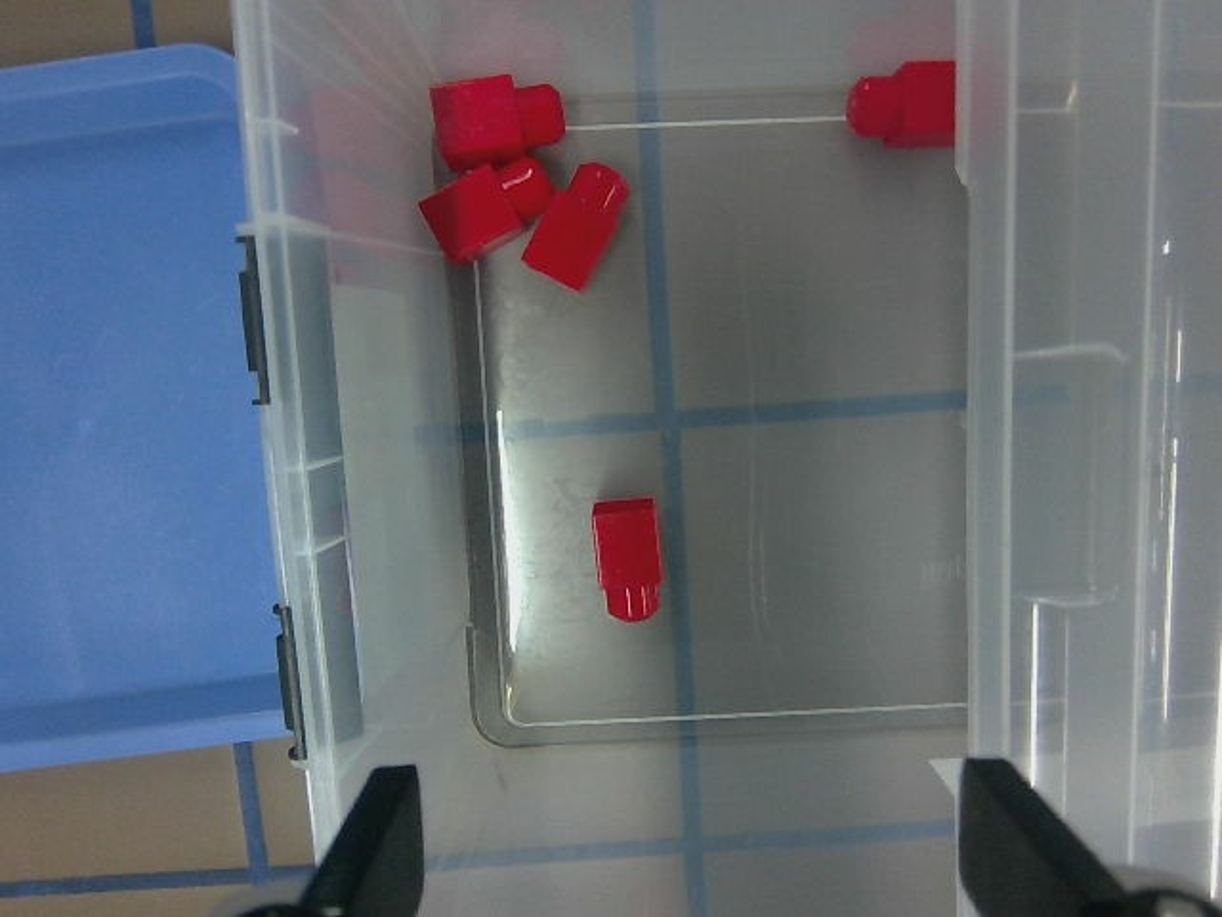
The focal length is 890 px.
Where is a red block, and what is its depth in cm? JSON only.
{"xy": [569, 239], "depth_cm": 40.6}
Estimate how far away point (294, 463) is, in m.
0.28
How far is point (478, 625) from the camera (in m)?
0.46
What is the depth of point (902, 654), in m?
0.46
